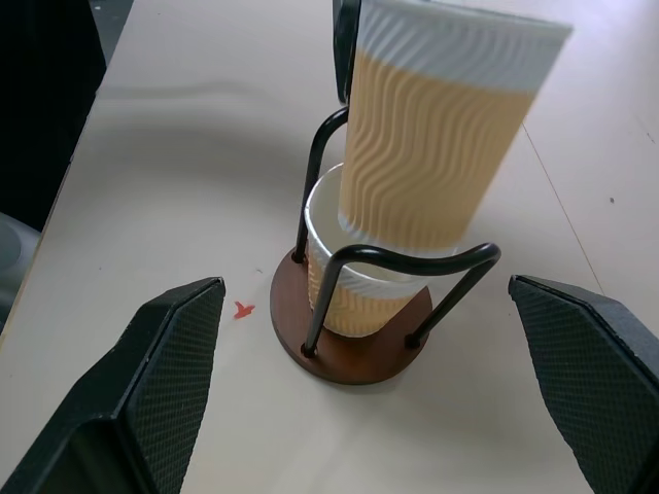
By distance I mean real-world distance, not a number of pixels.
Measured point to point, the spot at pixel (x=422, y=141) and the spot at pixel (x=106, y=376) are 10.3 centimetres apart.
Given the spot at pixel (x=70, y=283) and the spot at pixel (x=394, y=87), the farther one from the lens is the spot at pixel (x=70, y=283).
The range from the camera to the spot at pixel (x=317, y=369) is 23.6 centimetres.
